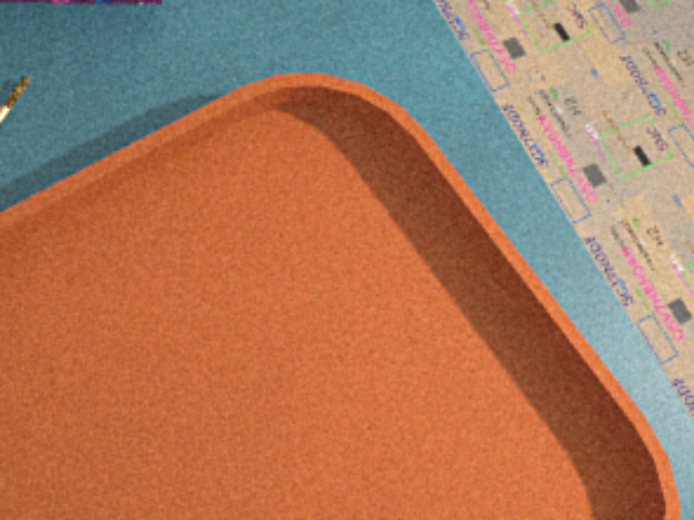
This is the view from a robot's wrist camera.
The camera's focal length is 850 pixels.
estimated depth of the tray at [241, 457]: 0.271 m.
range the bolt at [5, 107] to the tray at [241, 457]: 0.148 m.
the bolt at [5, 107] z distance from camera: 0.294 m.
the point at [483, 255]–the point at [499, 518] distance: 0.094 m.
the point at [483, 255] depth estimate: 0.316 m.
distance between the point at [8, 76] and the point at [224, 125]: 0.080 m.
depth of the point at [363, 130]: 0.327 m.
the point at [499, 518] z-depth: 0.285 m.
